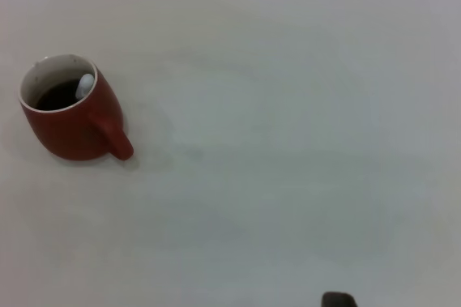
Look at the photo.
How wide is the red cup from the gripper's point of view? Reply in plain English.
The red cup measures 3.7in across.
